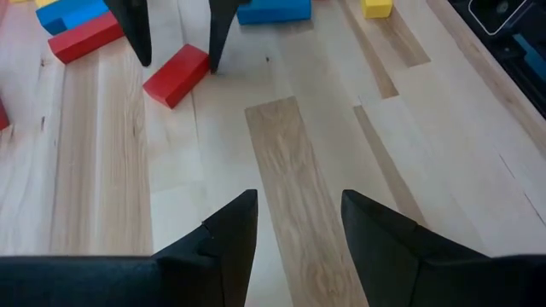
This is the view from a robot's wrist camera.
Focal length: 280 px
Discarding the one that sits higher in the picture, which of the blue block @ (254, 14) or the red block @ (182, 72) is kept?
the red block
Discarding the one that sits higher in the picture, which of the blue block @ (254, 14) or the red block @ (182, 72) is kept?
the red block
